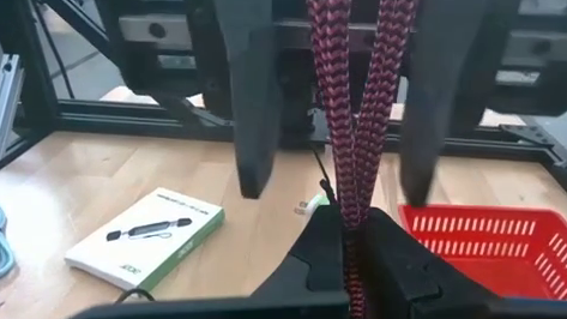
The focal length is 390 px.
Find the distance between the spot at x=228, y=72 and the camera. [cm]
approx. 14.4 centimetres

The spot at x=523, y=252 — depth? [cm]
approx. 35.2 centimetres

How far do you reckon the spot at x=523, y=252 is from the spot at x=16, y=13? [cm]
approx. 64.6 centimetres

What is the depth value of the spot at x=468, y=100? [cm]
approx. 13.8 centimetres

